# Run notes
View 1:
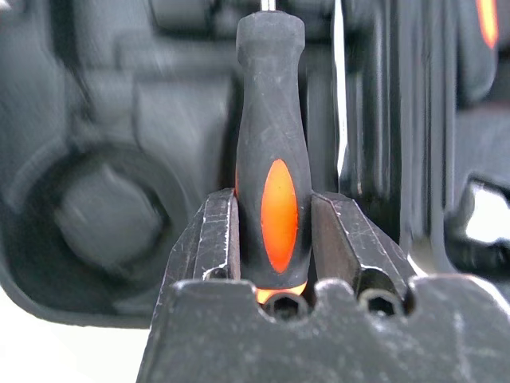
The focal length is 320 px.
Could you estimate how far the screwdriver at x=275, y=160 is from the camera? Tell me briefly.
Roughly 8 centimeters.

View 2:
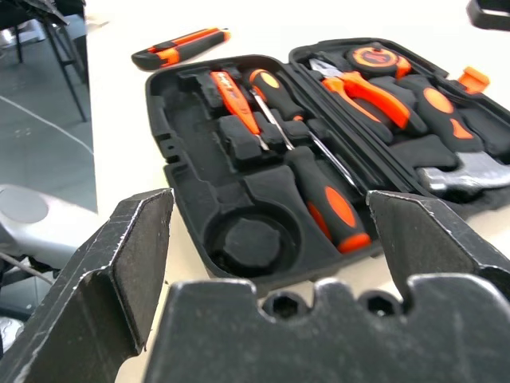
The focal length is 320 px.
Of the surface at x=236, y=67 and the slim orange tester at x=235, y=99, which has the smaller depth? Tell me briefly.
The slim orange tester at x=235, y=99, I think.

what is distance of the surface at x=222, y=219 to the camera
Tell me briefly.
The camera is 20 centimeters from the surface at x=222, y=219.

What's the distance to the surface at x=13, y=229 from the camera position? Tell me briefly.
35 centimeters from the camera.

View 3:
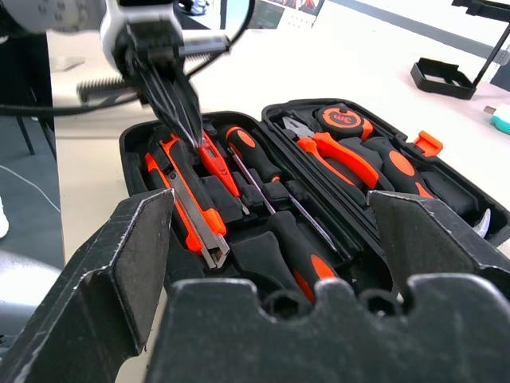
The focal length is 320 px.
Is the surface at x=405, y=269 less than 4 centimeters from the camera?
No.

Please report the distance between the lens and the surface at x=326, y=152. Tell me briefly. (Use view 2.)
It's 24 centimeters away.

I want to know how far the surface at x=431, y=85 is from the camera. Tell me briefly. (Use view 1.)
The camera is 11 centimeters from the surface at x=431, y=85.

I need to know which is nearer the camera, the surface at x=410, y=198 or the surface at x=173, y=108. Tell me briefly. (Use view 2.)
The nearer one is the surface at x=410, y=198.

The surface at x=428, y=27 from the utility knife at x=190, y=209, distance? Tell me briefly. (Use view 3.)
Estimated: 92 centimeters.

